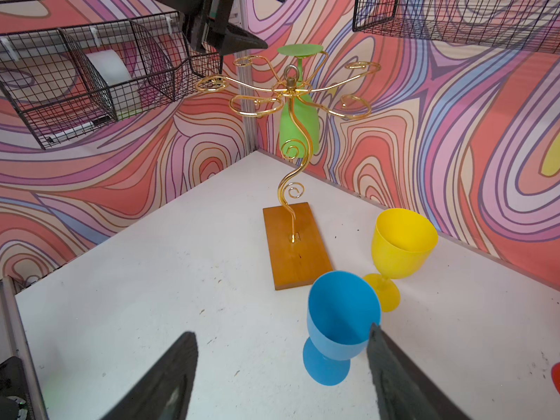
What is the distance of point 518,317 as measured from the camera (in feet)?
1.373

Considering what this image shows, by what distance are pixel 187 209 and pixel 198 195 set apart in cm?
6.2

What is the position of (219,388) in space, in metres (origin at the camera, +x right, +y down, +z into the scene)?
(-0.091, 0.253, 0.355)

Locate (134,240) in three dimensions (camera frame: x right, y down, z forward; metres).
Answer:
(-0.356, 0.069, 0.572)

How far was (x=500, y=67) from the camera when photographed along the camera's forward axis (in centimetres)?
39.8

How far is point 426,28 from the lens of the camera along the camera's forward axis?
43.5cm

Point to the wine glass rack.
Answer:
(295, 250)

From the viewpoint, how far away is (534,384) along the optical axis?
13.77 inches

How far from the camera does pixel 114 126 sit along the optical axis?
55.7cm

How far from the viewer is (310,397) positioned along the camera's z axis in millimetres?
345

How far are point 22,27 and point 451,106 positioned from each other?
2.561 ft

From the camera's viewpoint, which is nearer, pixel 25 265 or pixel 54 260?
pixel 25 265

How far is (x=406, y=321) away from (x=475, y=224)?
288mm

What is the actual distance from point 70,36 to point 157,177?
0.341 meters

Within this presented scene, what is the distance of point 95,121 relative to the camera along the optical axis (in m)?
0.429

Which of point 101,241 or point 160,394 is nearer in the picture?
point 160,394

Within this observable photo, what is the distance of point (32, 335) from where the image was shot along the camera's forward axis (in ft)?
1.372

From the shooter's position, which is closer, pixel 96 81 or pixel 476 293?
pixel 96 81

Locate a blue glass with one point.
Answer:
(341,316)
